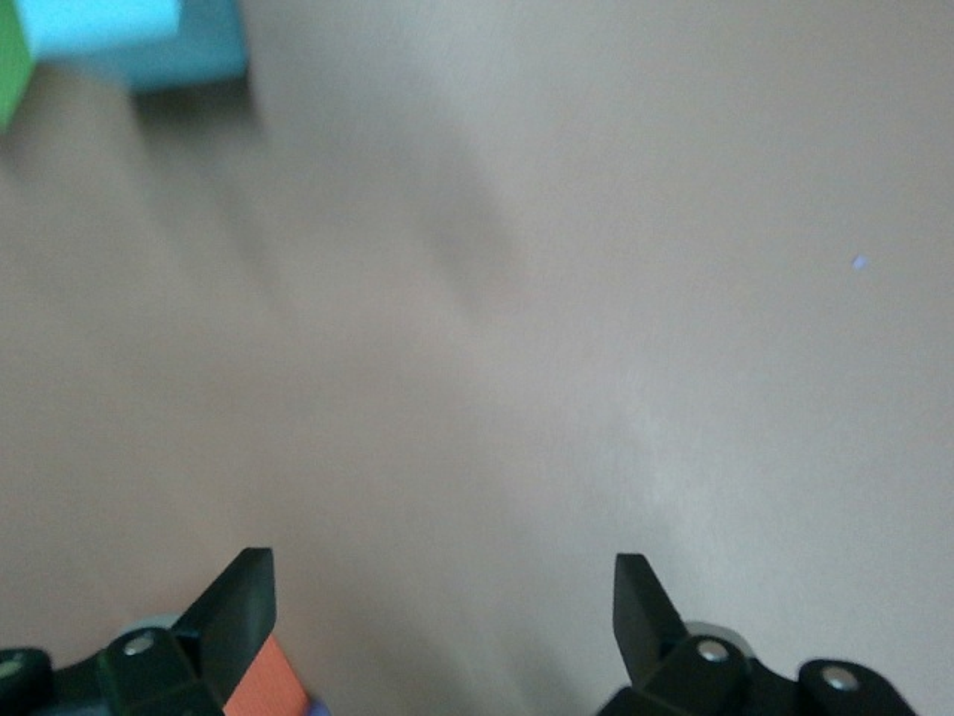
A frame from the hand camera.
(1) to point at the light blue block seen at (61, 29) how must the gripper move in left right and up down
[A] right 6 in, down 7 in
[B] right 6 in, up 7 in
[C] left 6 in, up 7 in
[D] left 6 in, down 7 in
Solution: [C]
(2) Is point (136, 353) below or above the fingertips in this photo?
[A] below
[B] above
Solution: [B]
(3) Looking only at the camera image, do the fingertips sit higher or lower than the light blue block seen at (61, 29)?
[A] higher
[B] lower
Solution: [B]
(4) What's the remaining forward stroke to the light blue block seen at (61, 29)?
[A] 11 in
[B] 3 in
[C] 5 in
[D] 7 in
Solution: [B]
